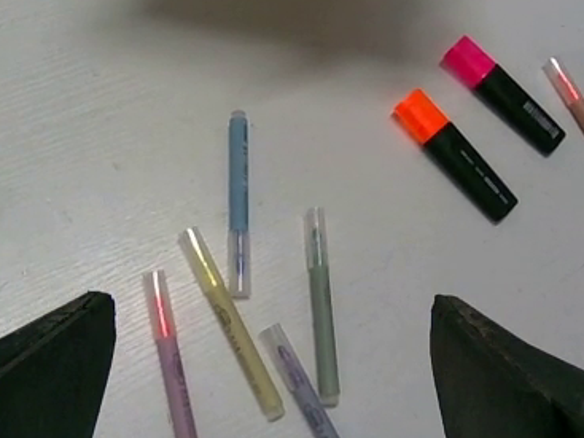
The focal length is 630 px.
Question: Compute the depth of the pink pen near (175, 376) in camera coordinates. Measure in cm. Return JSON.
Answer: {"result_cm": 33.9}

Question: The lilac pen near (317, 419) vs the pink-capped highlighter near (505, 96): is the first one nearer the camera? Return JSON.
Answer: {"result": true}

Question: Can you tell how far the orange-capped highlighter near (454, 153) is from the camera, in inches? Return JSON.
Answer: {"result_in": 16.6}

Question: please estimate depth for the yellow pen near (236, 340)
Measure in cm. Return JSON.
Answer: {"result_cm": 35.4}

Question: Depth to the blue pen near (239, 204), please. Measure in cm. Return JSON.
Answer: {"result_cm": 38.1}

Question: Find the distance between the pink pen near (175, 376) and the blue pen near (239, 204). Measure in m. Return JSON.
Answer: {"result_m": 0.108}

